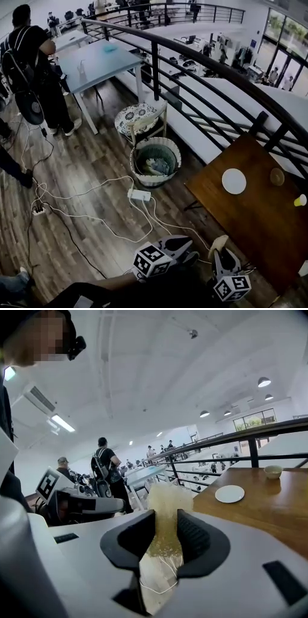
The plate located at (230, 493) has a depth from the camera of 38 centimeters.
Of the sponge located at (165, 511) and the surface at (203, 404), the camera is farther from the surface at (203, 404).
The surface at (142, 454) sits 515 centimeters from the camera.
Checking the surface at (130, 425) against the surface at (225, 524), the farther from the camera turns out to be the surface at (130, 425).
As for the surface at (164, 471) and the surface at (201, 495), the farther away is the surface at (164, 471).
